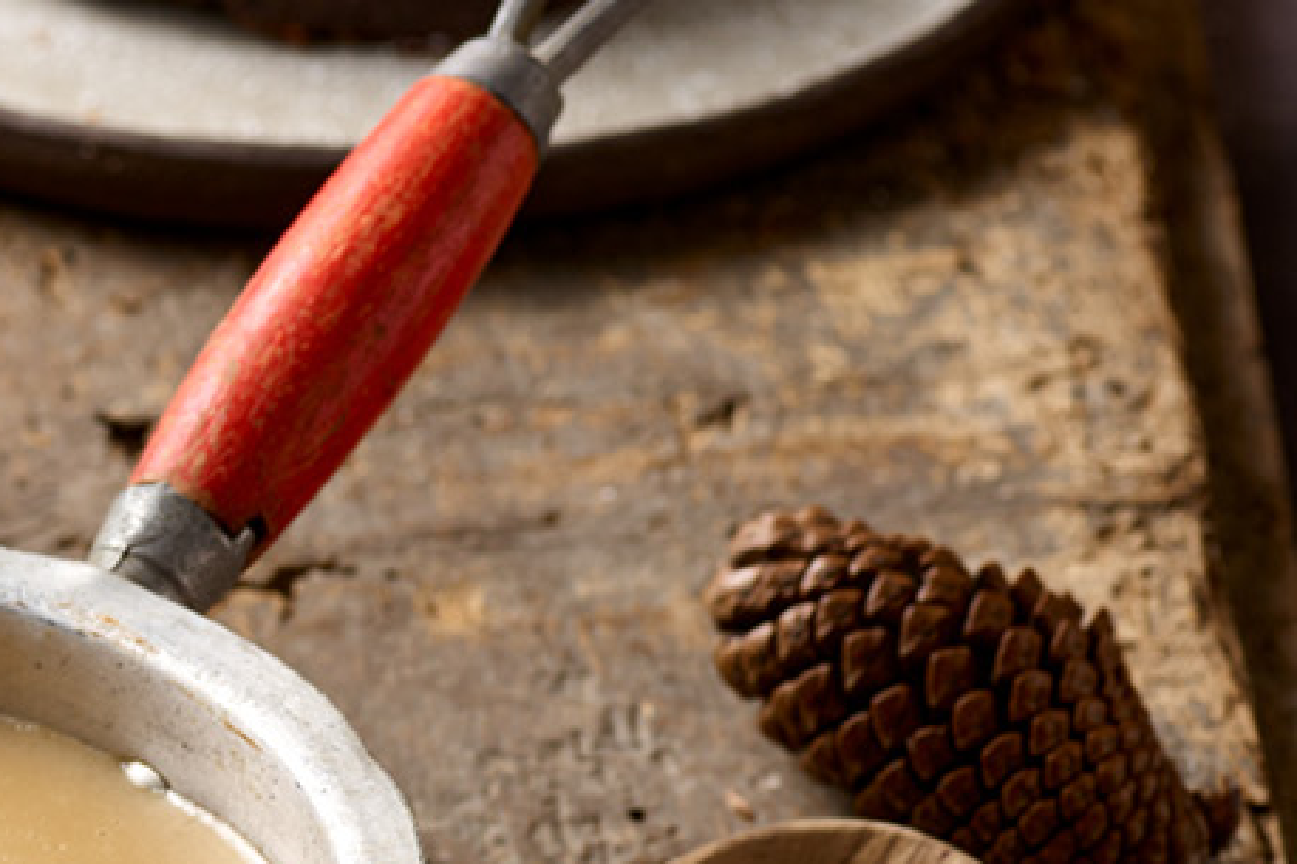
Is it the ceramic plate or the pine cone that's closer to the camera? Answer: The pine cone.
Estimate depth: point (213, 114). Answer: About 86.4 centimetres.
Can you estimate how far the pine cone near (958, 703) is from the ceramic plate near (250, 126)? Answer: About 15.4 centimetres.
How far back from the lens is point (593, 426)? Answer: About 82.8 centimetres.
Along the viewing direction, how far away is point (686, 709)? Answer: About 77.8 centimetres.
